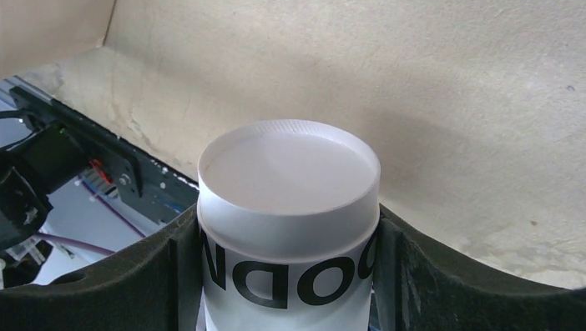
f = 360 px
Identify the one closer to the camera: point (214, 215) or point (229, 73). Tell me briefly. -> Point (214, 215) is closer.
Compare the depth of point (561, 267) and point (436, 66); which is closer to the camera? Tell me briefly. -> Point (436, 66), it seems.
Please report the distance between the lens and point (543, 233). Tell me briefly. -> Somewhere near 20 cm.
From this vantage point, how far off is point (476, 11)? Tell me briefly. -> Around 15 cm.
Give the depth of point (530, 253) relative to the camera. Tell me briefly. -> 22 cm.
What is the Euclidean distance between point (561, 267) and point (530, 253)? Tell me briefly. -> They're about 2 cm apart.
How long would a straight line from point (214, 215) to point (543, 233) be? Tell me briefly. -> I get 19 cm.
